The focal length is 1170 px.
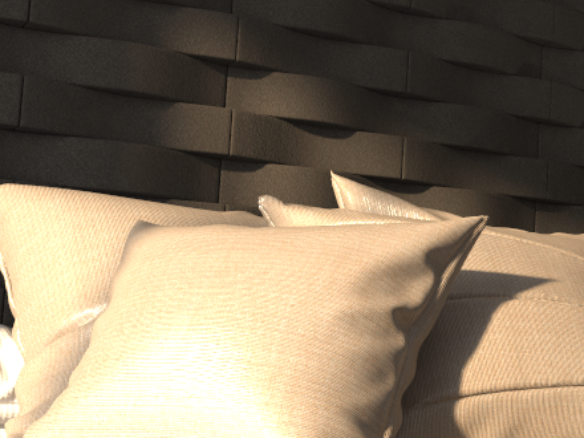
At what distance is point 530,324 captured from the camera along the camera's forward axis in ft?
5.20

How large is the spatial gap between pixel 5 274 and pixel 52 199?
0.42 ft

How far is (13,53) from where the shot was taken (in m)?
2.41

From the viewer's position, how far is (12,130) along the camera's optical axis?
2396mm

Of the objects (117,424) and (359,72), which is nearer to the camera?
(117,424)

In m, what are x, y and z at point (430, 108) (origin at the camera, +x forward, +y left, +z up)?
(2.73, -0.32, 0.26)

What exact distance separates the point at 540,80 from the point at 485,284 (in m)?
1.32

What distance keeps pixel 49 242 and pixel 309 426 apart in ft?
2.20

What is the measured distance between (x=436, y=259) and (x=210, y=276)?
0.91 ft

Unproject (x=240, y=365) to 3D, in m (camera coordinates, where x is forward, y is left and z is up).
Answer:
(1.35, 0.05, -0.16)

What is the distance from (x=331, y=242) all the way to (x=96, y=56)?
3.59 feet

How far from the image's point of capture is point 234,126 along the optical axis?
2.52 metres

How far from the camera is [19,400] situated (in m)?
1.71

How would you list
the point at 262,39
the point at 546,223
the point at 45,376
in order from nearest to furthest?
1. the point at 45,376
2. the point at 262,39
3. the point at 546,223

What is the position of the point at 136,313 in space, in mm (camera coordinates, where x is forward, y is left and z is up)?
(1474, 180, -114)

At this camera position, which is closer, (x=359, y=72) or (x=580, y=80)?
(x=359, y=72)

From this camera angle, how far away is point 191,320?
4.65 ft

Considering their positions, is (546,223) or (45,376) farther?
(546,223)

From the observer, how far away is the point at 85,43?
2432mm

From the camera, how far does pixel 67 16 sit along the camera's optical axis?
7.93 feet

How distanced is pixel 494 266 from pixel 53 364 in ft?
2.01

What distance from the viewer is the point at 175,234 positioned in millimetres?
1600

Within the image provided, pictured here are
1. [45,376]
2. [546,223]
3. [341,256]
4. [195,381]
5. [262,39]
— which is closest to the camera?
[195,381]
